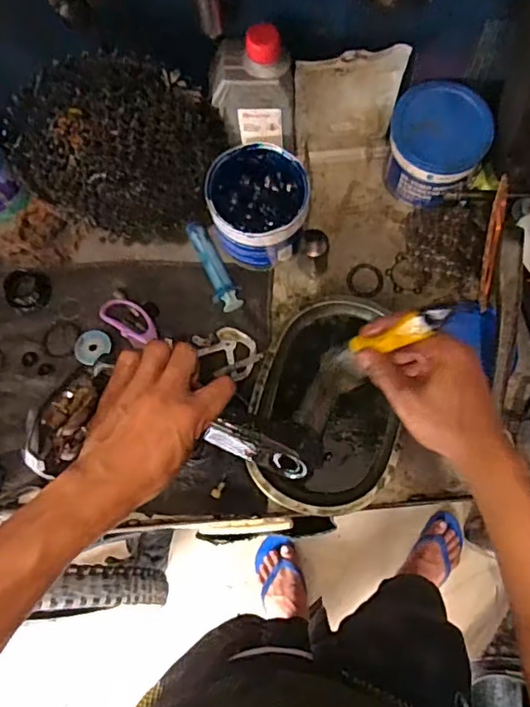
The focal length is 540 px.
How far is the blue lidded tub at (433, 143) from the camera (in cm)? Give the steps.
Edge pixels: (429, 81), (429, 204)
Real span: about 13.7 cm
Apparent span = 204 - 81 = 123 px
Depth = focal length * real span / apparent span = 540 * 13.7 / 123 = 60.1 cm
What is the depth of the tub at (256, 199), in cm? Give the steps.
Edge pixels: (256, 143), (257, 270)
Real span: about 13.6 cm
Apparent span = sqrt((257 - 256)^2 + (270 - 143)^2) = 127 px
Depth = focal length * real span / apparent span = 540 * 13.6 / 127 = 57.8 cm
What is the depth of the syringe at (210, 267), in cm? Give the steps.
Edge pixels: (190, 223), (234, 310)
Real span: about 10.8 cm
Apparent span = sqrt((234 - 190)^2 + (310 - 223)^2) = 97 px
Depth = focal length * real span / apparent span = 540 * 10.8 / 97 = 60.1 cm
